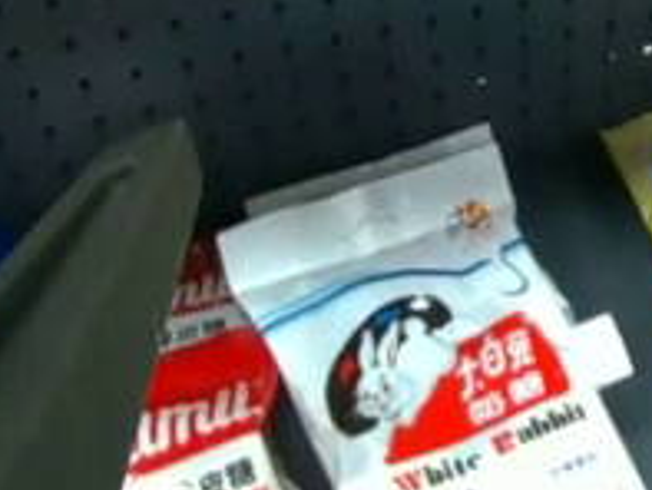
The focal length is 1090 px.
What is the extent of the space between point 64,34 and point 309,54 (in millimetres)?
115

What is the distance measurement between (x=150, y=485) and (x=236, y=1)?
22.8 cm

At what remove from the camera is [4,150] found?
0.574 m

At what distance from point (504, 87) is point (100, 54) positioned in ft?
0.680

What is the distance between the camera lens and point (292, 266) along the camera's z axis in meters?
0.516

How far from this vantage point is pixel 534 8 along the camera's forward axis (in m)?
0.558

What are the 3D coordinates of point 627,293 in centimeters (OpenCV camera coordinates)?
(15.4, 2.5, 53.9)

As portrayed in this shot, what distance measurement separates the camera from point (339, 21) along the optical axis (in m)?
0.549

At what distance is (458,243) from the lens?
51.7cm

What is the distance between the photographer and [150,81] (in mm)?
559

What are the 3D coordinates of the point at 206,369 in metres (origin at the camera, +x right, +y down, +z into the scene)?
(-0.050, 0.055, 0.500)

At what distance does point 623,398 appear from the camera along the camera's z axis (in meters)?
0.498

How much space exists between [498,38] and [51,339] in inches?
19.58

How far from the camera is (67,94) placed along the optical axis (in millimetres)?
558

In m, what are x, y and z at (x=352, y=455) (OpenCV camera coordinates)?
(0.013, 0.088, 0.463)

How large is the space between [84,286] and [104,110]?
0.476 meters

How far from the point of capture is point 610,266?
1.805 ft
